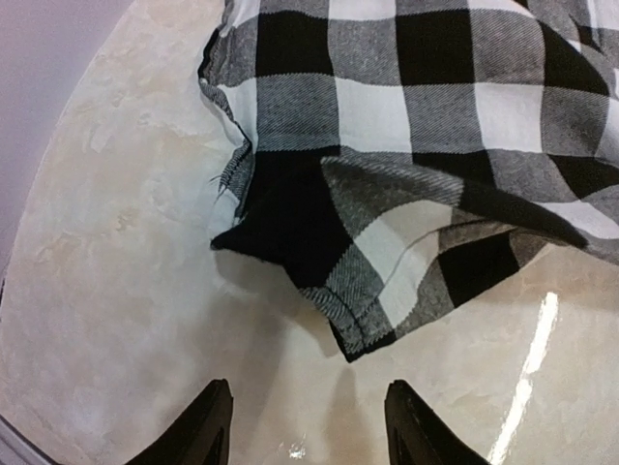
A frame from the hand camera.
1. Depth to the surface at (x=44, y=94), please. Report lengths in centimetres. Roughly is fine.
17 centimetres
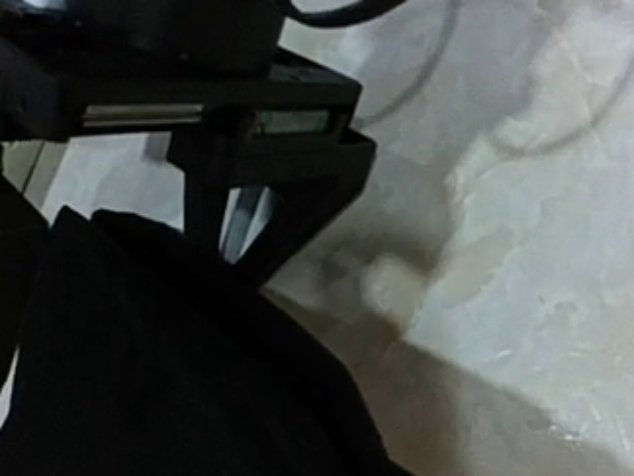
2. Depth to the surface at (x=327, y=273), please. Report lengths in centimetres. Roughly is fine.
22 centimetres
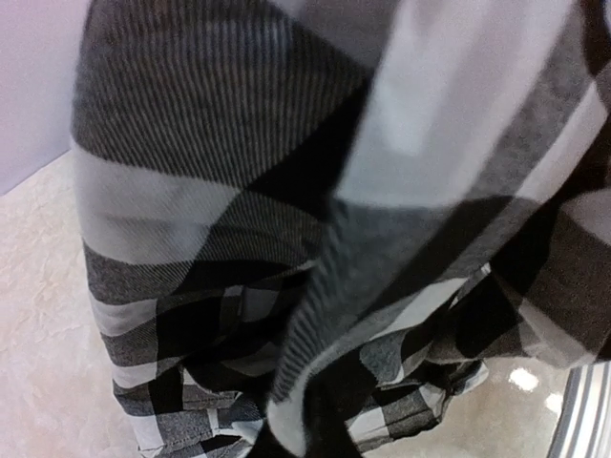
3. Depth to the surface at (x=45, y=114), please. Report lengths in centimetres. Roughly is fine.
36 centimetres
